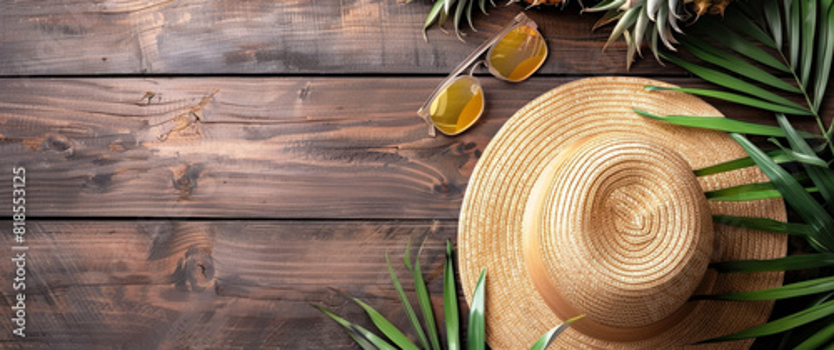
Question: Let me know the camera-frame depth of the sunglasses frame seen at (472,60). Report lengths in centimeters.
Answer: 70.8

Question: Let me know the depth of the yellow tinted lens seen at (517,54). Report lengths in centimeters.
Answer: 70.3

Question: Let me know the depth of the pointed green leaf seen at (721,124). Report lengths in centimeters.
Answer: 65.7

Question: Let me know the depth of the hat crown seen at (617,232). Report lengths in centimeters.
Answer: 59.0

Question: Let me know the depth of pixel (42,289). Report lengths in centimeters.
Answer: 71.7

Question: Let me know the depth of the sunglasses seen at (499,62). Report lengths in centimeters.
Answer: 70.6

